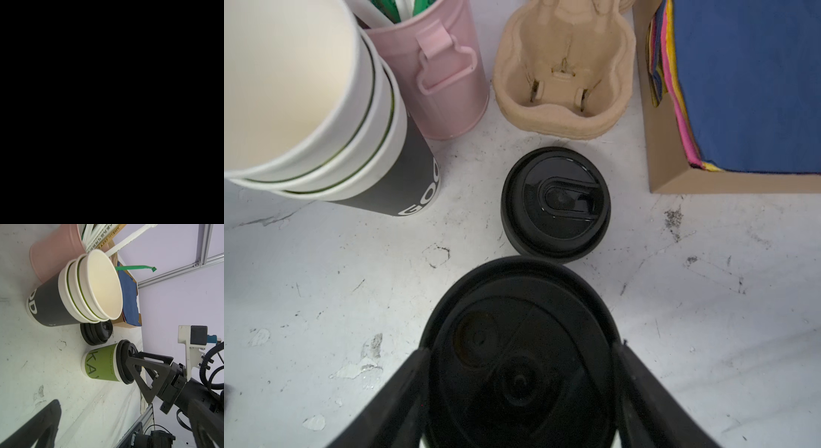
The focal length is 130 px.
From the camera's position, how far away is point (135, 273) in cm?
78.2

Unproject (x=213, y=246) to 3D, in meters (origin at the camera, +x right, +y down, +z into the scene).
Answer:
(0.516, -0.422, 0.583)

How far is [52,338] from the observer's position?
0.859ft

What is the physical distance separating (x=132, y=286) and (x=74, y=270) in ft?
1.429

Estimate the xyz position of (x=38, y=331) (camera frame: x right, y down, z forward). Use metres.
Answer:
(-0.127, -0.008, 0.242)

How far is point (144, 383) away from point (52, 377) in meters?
0.169

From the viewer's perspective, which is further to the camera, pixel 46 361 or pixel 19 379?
pixel 46 361

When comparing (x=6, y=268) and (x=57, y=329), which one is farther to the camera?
(x=57, y=329)

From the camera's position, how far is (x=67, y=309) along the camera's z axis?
0.179m

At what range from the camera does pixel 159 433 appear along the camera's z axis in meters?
0.402

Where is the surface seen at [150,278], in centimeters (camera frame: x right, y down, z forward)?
(25.8, -36.4, 82.5)

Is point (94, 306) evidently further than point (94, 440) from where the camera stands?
No

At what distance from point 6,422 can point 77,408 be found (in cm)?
12.7

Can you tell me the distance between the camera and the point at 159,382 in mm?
201

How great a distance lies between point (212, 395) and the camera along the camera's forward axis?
0.194 m

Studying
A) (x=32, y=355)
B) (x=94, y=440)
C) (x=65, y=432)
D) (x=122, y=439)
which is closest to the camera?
(x=32, y=355)

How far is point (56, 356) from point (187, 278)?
827 mm

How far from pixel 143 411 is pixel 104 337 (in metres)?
0.463

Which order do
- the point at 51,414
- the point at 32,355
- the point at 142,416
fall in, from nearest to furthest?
the point at 51,414 → the point at 32,355 → the point at 142,416

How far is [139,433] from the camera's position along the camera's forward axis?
20.44 inches

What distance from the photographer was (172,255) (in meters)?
0.648

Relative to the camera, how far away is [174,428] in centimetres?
70.1

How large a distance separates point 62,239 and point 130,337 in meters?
0.452
